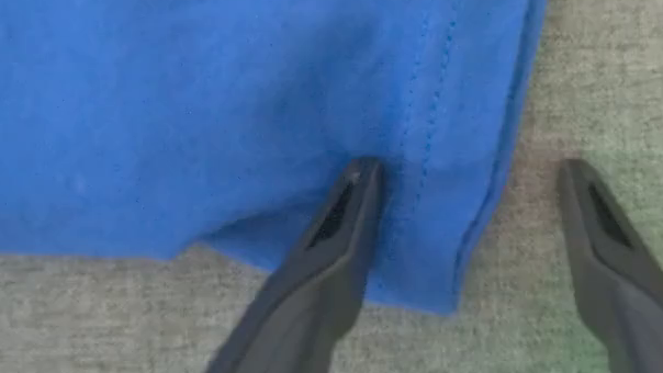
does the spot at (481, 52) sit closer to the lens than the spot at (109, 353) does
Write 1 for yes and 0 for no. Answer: 1
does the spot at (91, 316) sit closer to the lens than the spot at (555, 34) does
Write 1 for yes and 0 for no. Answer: 0
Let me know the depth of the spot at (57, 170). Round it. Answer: About 11 centimetres
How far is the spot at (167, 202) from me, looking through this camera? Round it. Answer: About 11 centimetres
